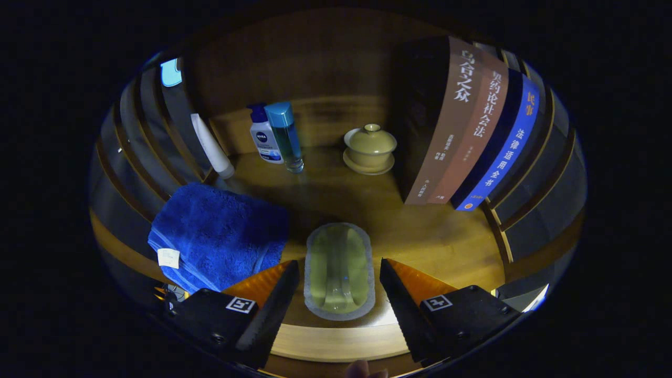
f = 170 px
Which of these two is further from the camera: the point at [307, 265], the white pump bottle near [264, 137]?
the white pump bottle near [264, 137]
How far apart, point to point, are the white pump bottle near [264, 137] and the point at [455, 174], in inches?
11.6 inches
depth from camera for the point at [455, 174]
Use inches.
7.0 inches
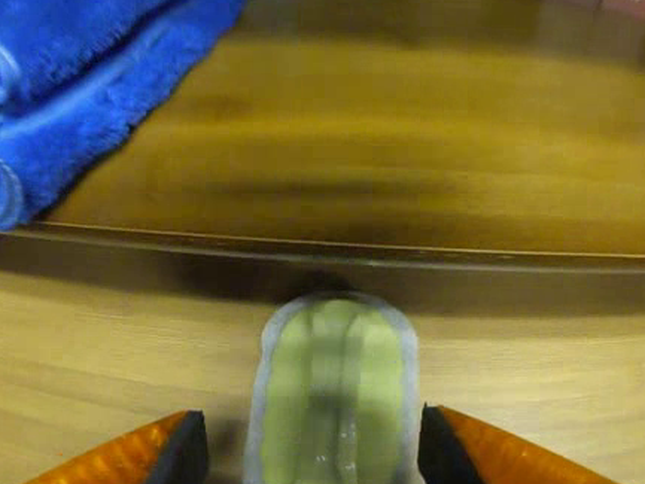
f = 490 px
Which of these two is further from the camera: the folded blue towel near [36, 54], the wooden drawer near [48, 370]?
the wooden drawer
How far apart, point to point, are the wooden drawer near [48, 370] and the point at [115, 36], in inches?
8.0 inches
depth from camera for the countertop near [452, 130]
Use inches.
6.4 inches
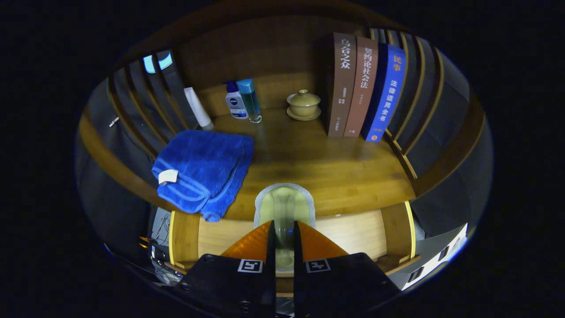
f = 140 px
Which of these two is further from the camera: the white tag near [169, 176], the point at [282, 118]?
the point at [282, 118]
How far apart, point to point, are the white tube near [198, 108] and the point at [378, 189], in inches?
18.3 inches
depth from camera for the point at [268, 84]
Use inches.
13.2 inches
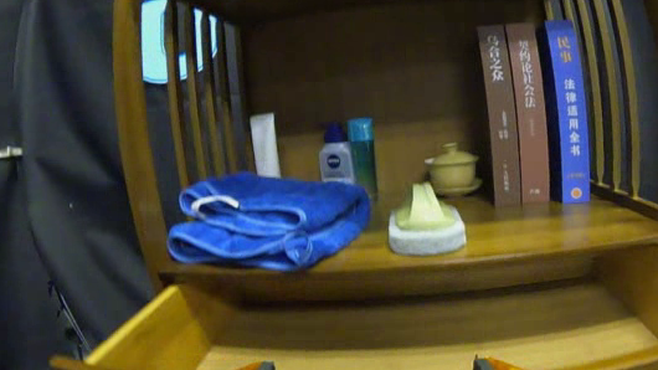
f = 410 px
Which of these two is further from the camera: the pulled-out wooden drawer near [427, 365], the lidded ceramic cup near [453, 169]?
the lidded ceramic cup
How far apart, point to point, are the white dish near [426, 222] and the pulled-out wooden drawer near [427, 365], in inches?
6.2 inches
depth from camera for the white dish near [426, 222]
Use inches.
14.1 inches
